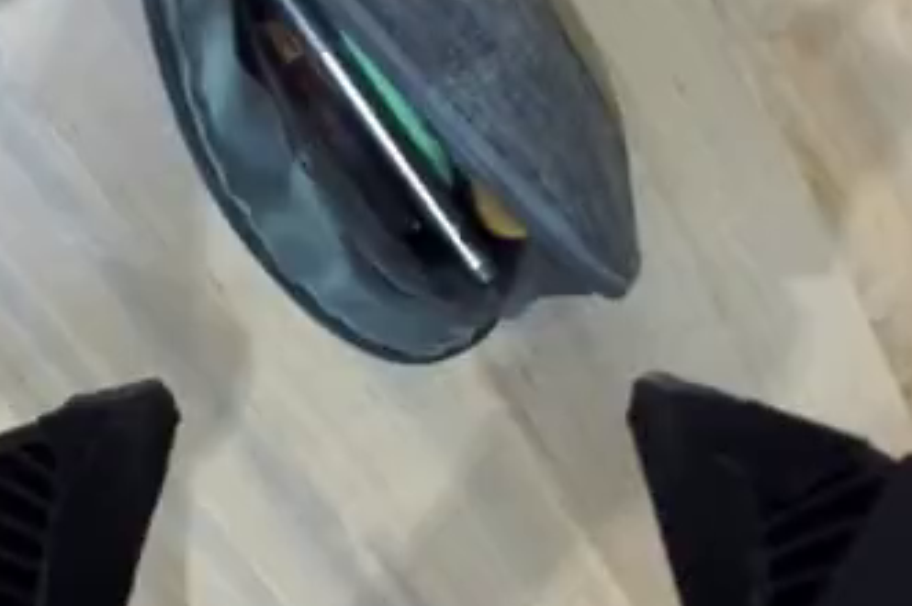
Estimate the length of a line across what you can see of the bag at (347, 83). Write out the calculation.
Physical size ~ 11.8 cm
Edge pixels: (188, 140), (554, 10)
Size in the image = sqrt((554 - 188)**2 + (140 - 10)**2) = 388 px
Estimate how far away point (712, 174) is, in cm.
35.5
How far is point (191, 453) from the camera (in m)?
0.437
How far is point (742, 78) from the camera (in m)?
0.339
